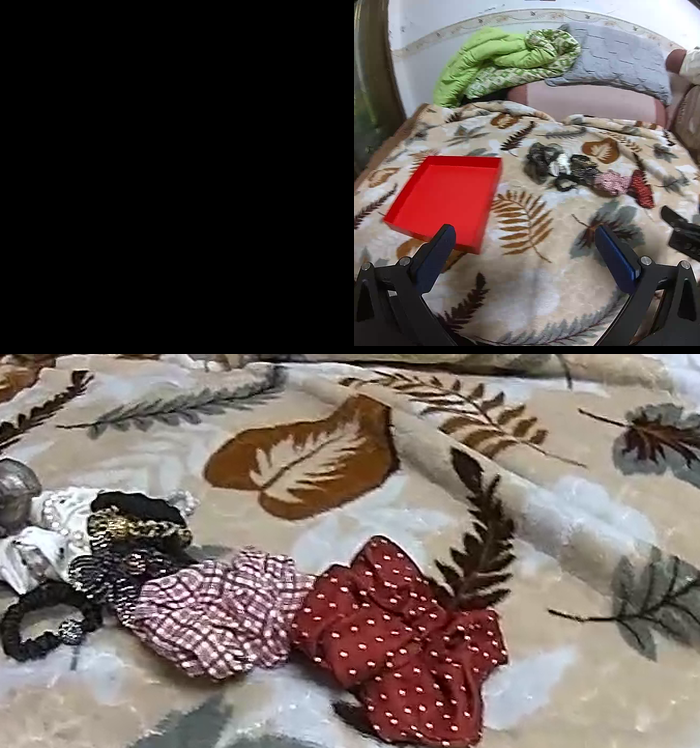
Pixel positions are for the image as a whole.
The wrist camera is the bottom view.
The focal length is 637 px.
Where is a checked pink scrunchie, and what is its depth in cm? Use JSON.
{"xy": [224, 624], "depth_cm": 26.1}
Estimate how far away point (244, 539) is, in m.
0.37
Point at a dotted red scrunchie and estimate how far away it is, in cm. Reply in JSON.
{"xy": [400, 649], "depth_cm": 25.3}
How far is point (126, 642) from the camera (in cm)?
30.7
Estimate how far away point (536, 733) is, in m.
0.26
